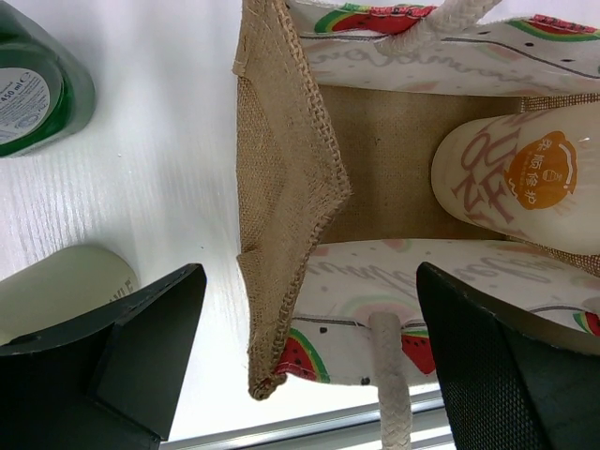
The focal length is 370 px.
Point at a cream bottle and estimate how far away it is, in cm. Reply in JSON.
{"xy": [517, 175], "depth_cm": 18.4}
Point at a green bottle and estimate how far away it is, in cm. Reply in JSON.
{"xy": [47, 89], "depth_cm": 17.0}
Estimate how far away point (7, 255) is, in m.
0.237
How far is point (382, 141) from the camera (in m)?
0.264
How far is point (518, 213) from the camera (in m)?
0.187
